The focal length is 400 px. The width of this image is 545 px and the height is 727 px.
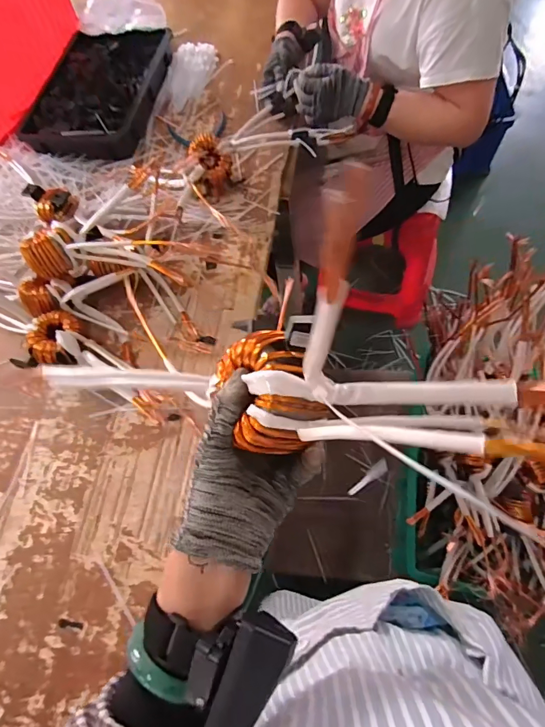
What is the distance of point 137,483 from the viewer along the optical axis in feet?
1.897

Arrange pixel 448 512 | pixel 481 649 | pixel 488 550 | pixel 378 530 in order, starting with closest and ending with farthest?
1. pixel 481 649
2. pixel 488 550
3. pixel 448 512
4. pixel 378 530

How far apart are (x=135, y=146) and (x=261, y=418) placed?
826mm

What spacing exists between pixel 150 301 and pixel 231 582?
1.704 ft

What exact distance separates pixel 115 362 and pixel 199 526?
41.1cm

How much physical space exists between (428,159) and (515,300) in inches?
14.78

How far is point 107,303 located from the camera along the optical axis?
0.701 meters

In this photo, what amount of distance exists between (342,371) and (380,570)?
55.0cm

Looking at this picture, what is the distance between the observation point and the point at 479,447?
18.0 cm

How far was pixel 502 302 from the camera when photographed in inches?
33.58

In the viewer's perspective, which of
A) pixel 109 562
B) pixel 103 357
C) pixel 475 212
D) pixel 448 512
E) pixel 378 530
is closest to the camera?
pixel 109 562

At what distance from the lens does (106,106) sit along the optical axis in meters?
0.847

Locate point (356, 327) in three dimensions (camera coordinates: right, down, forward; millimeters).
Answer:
(296, -128, 1415)

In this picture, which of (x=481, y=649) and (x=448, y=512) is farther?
(x=448, y=512)

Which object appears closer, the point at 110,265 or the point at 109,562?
the point at 109,562

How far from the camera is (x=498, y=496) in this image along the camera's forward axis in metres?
0.830

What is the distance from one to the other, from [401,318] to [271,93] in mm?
767

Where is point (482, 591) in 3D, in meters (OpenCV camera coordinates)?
(0.363, 0.393, 0.696)

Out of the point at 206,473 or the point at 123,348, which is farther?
the point at 123,348

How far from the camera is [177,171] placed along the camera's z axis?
2.264 ft

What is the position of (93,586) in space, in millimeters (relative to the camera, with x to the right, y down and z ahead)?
(-234, 292, 528)

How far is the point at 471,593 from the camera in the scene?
701mm

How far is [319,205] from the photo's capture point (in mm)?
1010
